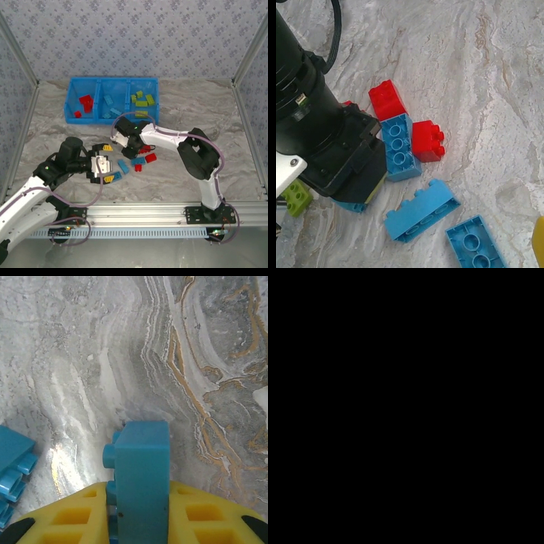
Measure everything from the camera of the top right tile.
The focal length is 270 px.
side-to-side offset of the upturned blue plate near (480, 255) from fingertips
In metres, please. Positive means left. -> -0.063
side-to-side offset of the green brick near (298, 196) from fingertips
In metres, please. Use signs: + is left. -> +0.116
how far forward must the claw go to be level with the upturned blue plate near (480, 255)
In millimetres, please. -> 75
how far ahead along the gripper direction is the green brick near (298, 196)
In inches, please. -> 7.2
